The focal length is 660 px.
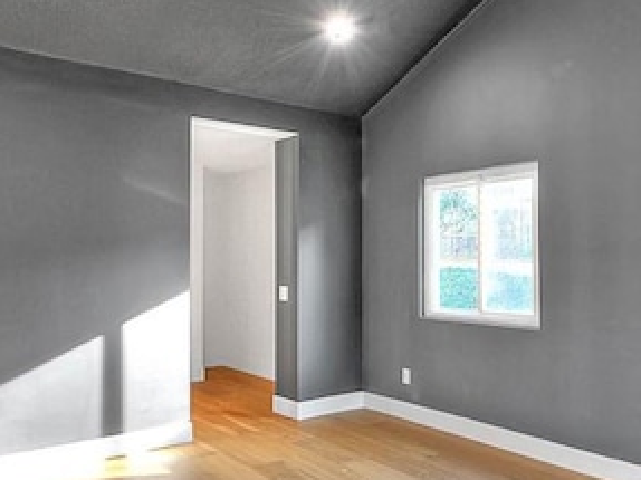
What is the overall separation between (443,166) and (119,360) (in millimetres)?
2697

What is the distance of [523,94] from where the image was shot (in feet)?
14.3

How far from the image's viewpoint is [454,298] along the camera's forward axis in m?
5.05

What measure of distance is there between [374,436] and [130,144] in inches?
108

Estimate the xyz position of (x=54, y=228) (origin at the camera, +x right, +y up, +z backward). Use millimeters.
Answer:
(-1700, 91, -4434)

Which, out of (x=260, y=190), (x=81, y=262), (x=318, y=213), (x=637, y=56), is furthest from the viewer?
(x=260, y=190)

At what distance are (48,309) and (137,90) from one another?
159 centimetres

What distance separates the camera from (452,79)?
4897 millimetres

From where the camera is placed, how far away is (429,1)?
451 cm

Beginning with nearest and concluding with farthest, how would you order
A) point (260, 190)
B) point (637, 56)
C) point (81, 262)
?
point (637, 56)
point (81, 262)
point (260, 190)

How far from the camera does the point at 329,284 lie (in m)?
5.69

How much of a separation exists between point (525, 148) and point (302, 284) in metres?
2.17

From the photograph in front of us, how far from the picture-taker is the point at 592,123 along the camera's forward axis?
155 inches

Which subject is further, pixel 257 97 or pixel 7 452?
pixel 257 97

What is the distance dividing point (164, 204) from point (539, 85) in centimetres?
276

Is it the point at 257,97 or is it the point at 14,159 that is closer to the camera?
the point at 14,159

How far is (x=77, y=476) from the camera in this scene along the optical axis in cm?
428

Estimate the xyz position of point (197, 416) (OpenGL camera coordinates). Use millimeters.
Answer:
(-998, -1447, -5761)

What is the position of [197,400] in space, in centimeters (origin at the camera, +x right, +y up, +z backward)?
(-111, -146, -639)

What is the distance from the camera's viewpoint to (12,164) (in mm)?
4270

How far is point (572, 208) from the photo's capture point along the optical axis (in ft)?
13.4

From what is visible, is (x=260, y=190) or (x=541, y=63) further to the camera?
(x=260, y=190)

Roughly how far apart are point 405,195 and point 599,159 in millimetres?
1783
